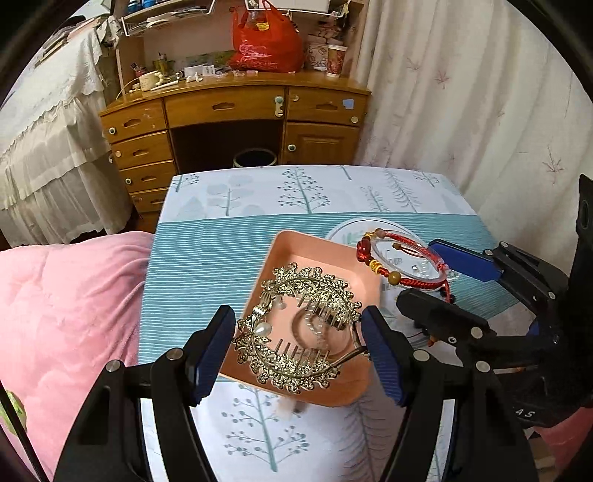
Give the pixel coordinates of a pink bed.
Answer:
[66,303]

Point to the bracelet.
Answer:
(403, 259)

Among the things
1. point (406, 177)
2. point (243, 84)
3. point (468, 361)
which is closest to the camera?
point (468, 361)

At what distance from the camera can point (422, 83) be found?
1.467 ft

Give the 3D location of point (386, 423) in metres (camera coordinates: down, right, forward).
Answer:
(0.187, 0.098, 0.180)

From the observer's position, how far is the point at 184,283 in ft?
0.859

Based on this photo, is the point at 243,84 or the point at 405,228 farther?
the point at 243,84

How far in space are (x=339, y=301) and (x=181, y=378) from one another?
0.300 feet

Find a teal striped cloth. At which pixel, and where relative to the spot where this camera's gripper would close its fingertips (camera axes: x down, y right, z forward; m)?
(208,267), offset (-0.014, -0.112, 0.147)

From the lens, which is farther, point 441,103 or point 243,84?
point 243,84

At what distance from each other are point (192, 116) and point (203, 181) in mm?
592

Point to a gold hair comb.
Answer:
(296, 296)

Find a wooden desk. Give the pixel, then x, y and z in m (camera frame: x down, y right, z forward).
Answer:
[230, 122], at (-0.541, -0.273, 0.823)

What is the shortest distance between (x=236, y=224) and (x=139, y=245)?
0.312m

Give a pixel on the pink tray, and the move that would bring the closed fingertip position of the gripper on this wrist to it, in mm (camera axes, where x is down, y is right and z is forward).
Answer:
[315, 252], offset (-33, 26, 154)

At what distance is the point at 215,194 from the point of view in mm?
359

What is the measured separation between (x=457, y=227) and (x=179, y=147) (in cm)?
108.6

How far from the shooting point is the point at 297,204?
1.179 ft

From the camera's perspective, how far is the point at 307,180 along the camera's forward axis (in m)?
0.401

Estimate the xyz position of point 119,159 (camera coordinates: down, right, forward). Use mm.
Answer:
(-431, -827, 774)

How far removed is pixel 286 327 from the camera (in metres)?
0.227

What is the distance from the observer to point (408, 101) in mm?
534

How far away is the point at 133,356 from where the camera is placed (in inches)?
13.02
